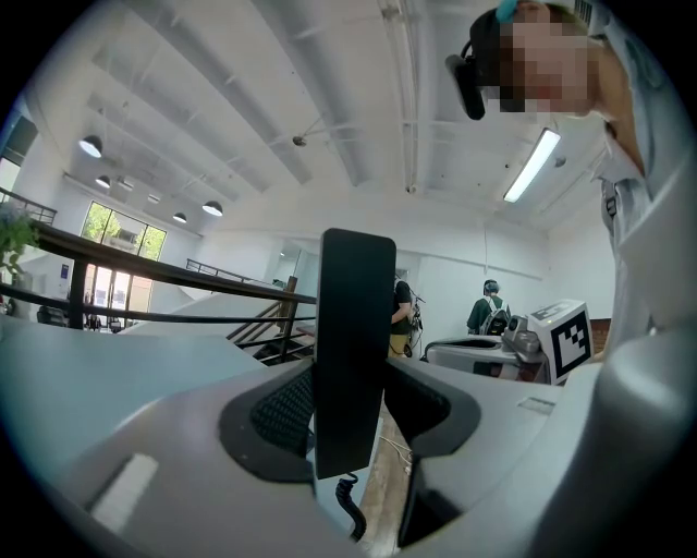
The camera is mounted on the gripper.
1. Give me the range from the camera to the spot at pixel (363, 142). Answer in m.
About 2.313m.
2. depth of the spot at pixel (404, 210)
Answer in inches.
About 116.0in.
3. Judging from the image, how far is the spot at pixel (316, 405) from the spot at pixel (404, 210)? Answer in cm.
About 336.6cm.
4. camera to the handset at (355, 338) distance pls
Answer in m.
About 0.089m.
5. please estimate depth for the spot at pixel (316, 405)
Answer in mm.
About 84mm.
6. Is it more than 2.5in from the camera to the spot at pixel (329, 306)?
Yes.
